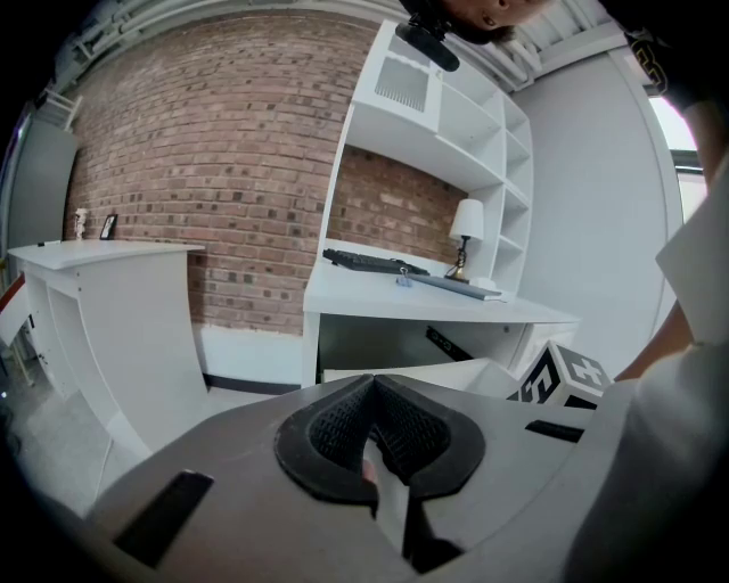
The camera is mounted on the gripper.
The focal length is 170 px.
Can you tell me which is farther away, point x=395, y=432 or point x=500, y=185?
Point x=500, y=185.
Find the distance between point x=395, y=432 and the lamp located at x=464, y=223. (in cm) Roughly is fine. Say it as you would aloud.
Seventy-nine centimetres.
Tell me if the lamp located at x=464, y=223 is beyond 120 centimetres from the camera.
No.
